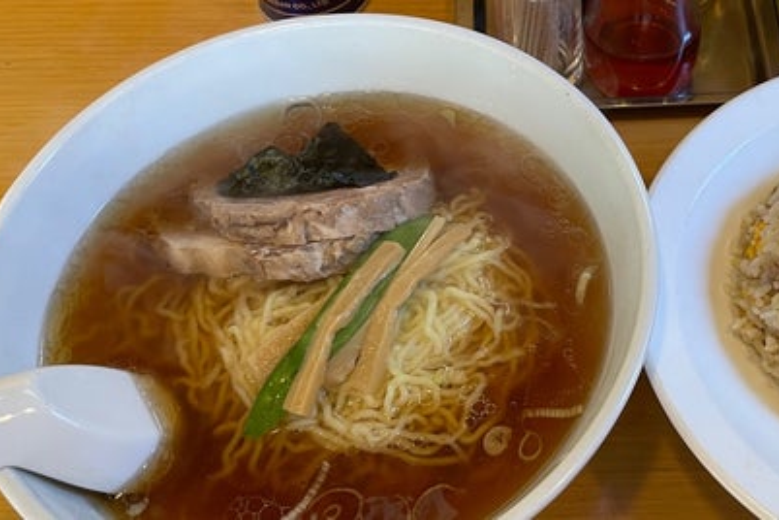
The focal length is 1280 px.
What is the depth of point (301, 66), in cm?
42.1
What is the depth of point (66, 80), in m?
0.501
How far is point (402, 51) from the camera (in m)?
0.415
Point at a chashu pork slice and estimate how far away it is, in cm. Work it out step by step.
Pixel: (318, 212)
Opposite edges: (200, 214), (433, 200)
Size in pixels = √((433 − 200)² + (214 − 200)²) = 233 px
Real size ≈ 7.2 cm
Depth = focal length × real size ÷ size in pixels = 1280 × 7.2 ÷ 233 = 39.6 cm
